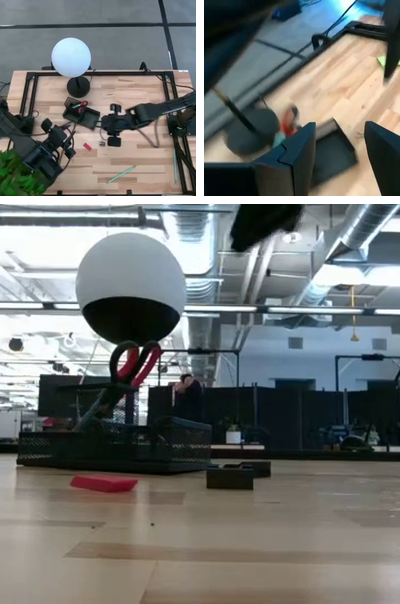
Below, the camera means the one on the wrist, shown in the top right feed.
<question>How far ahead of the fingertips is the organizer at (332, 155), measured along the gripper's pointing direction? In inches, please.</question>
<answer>about 9.6 inches</answer>
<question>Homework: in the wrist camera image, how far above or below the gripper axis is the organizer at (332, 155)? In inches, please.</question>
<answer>down 8.1 inches</answer>
